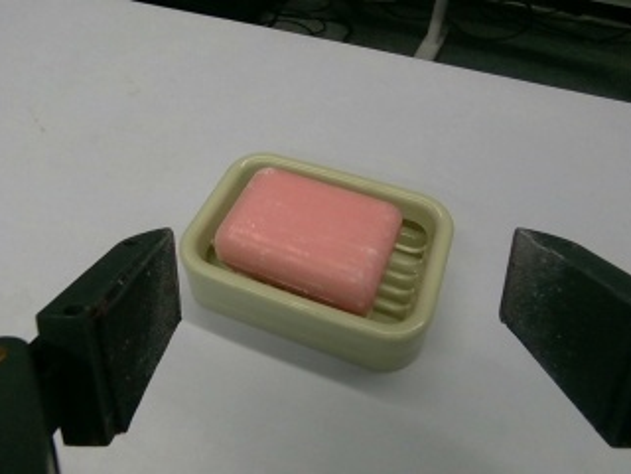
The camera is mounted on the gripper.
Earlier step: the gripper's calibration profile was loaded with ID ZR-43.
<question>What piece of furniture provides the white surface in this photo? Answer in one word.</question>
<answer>Table</answer>
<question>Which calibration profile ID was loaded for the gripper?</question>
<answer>The calibration profile loaded was ZR-43.</answer>
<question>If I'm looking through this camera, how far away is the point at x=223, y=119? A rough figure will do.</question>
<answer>31 cm</answer>
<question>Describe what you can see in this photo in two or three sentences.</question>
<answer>A pink bar of soap sits in a pale green dish with a ribbed bottom, on a plain white tabletop. Two dark gripper fingers reach in from the left and right edges. Beyond the far edge of the table there is a dark floor with some cables.</answer>
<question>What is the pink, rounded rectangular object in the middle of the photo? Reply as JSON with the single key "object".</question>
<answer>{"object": "bar of soap"}</answer>
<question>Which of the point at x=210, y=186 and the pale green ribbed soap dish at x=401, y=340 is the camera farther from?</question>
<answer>the point at x=210, y=186</answer>
